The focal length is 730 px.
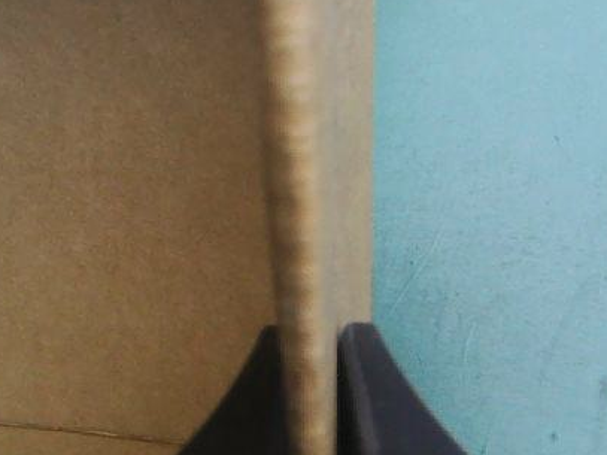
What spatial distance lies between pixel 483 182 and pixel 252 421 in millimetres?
382

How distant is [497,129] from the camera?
1.509 ft

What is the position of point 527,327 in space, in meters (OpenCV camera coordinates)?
(0.125, 0.056, 0.416)

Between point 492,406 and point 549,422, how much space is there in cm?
3.0

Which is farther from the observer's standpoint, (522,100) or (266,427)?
(522,100)

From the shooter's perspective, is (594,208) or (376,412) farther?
(594,208)

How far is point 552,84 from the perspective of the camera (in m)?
0.47

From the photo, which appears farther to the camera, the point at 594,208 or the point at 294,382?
the point at 594,208

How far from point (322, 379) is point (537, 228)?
1.198 ft

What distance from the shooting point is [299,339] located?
0.298 ft

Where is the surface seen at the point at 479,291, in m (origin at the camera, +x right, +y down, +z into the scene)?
(0.101, 0.037, 0.427)

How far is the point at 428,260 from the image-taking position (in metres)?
0.44

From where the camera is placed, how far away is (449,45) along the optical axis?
48.7 centimetres

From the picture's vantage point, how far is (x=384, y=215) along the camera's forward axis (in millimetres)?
452

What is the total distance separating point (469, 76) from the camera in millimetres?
476

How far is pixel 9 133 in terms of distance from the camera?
0.19 m

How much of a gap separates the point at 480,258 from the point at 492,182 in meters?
0.05

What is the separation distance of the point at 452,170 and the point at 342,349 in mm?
361

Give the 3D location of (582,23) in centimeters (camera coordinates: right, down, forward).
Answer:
(18.3, -13.4, 47.8)

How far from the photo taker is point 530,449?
0.40 metres

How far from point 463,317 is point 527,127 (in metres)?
0.13
